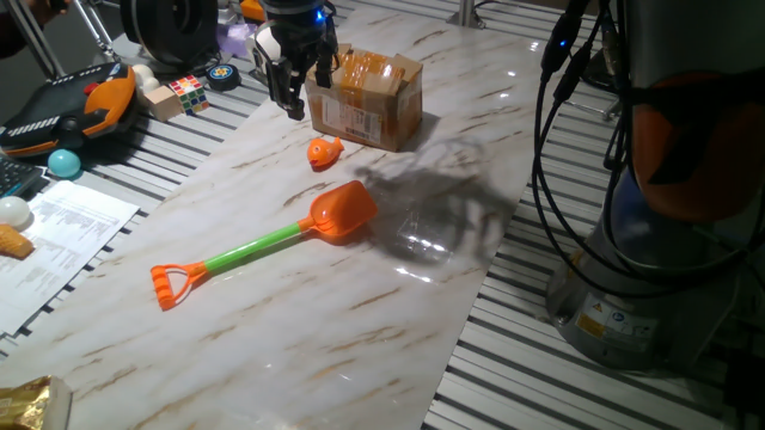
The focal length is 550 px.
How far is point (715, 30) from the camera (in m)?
0.44
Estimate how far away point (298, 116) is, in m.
0.81
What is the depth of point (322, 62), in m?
0.84
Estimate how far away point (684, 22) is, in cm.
44.7
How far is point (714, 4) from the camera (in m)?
0.43
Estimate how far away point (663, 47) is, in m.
0.46
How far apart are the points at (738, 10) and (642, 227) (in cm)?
21.4
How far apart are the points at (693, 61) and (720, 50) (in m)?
0.02
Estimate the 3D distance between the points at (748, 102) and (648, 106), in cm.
7.5
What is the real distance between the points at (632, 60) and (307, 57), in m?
0.43
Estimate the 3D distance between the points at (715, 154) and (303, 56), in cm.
51.6
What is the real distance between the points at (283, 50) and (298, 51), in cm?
2.0
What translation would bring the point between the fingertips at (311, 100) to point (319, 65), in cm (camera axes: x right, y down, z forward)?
1.3, -5.5, 0.0
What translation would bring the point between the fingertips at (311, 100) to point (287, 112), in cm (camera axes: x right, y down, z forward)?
-2.9, 2.6, -4.1
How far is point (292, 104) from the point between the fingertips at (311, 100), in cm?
6.2
